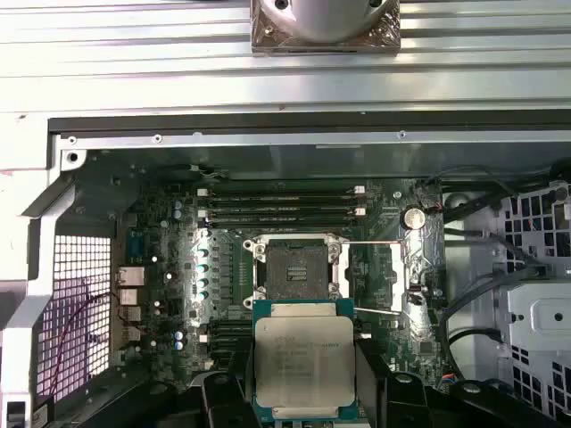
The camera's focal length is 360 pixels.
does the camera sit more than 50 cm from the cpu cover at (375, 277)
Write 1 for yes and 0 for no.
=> 0
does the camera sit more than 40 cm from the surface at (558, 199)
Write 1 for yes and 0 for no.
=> 0
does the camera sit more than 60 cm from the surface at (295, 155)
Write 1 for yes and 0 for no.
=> 0
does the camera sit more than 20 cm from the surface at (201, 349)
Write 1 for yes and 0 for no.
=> 1
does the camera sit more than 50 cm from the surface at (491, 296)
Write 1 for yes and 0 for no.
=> 0
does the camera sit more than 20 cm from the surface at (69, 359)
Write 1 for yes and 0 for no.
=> 1
